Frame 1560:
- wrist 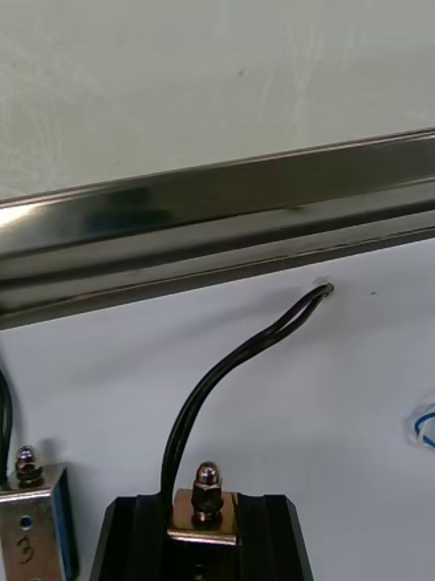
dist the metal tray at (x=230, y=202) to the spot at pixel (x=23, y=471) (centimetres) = 7.9
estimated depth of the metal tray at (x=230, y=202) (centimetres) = 11.0
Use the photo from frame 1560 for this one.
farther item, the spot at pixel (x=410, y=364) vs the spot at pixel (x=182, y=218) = spot at pixel (x=410, y=364)
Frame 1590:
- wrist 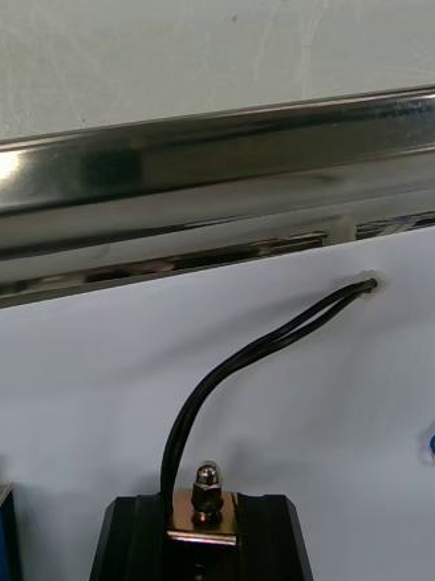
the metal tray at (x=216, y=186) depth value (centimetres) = 8.7
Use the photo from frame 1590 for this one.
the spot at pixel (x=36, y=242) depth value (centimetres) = 9.2
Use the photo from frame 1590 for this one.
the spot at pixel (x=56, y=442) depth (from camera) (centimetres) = 11.1
